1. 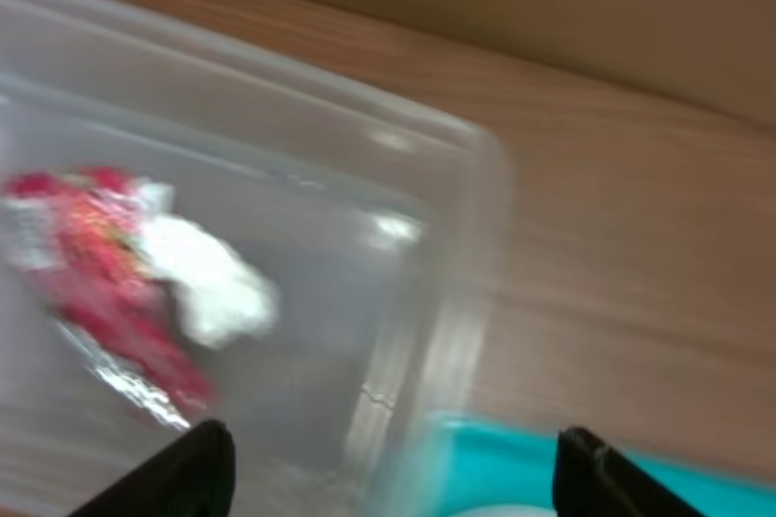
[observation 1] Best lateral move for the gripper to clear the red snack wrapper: right.
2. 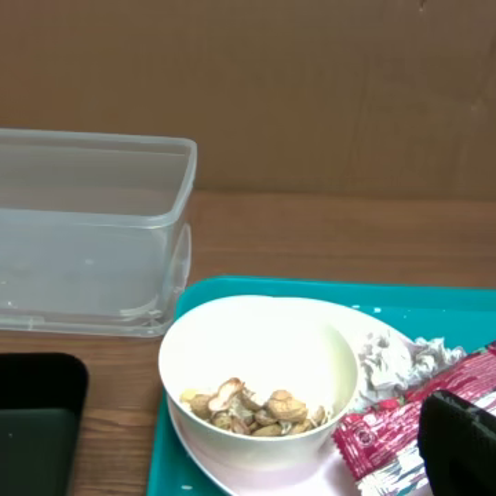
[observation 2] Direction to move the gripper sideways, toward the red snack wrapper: right.
